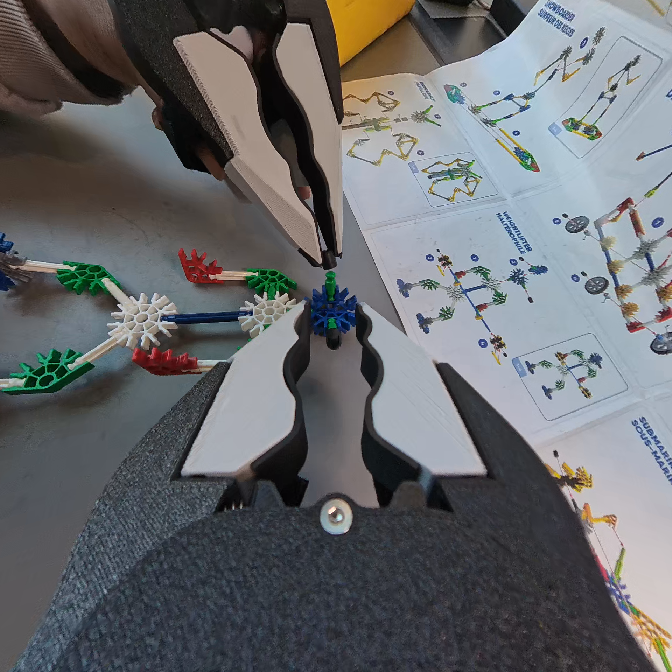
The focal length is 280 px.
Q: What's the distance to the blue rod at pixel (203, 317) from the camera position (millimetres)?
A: around 173 mm
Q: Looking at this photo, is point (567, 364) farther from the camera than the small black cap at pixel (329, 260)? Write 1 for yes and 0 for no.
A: 1
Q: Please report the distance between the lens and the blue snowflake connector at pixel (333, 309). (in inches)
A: around 6.8 in
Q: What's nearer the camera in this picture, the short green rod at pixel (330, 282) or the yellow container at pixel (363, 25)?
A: the short green rod
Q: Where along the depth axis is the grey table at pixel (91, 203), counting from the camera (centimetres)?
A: around 21.4 cm
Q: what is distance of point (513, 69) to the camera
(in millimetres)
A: around 297 mm
